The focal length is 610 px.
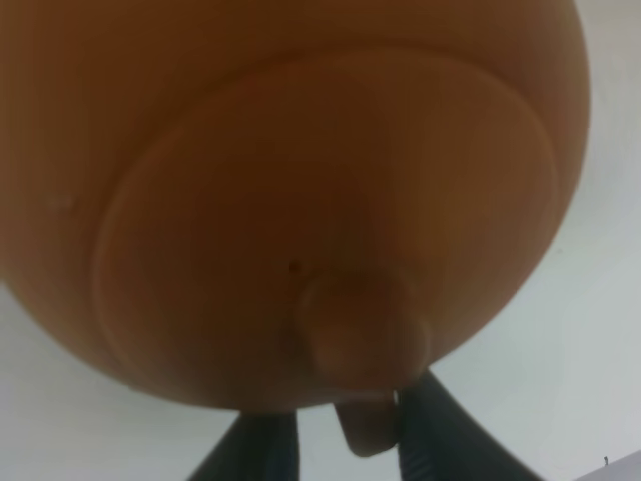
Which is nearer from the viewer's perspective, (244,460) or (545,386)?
(244,460)

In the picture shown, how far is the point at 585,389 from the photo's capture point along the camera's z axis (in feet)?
0.95

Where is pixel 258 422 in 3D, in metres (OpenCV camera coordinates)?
(-0.010, 0.028, 0.094)

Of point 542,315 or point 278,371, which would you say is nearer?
point 278,371

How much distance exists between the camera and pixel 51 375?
0.623ft

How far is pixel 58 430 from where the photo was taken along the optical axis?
0.686 ft

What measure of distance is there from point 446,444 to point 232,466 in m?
0.03

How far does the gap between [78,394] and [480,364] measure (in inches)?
6.07

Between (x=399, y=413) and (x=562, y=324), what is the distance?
0.17 meters

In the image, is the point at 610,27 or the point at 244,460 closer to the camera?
the point at 244,460

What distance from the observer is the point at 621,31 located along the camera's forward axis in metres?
0.16

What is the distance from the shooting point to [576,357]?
270 millimetres

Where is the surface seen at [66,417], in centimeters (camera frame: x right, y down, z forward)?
(-8.5, 5.8, 20.5)

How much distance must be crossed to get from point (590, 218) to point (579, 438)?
158 mm

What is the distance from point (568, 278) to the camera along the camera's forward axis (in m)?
0.23

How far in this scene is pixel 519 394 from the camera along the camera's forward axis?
27.7cm

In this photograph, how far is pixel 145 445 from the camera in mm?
227
